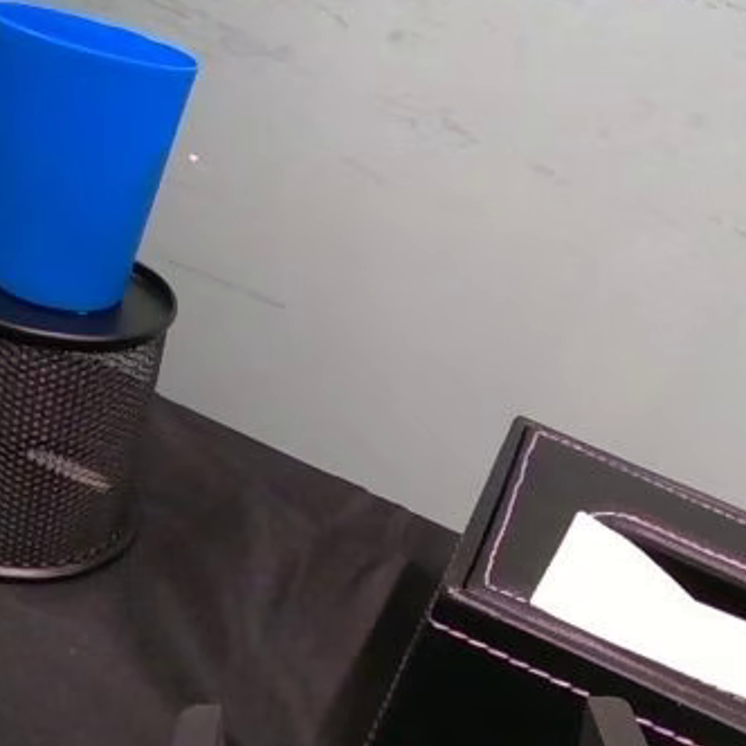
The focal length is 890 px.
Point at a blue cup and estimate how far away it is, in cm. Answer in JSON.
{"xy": [86, 97], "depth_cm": 24.3}
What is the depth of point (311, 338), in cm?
74.3
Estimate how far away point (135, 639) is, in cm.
30.3
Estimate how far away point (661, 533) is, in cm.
27.8
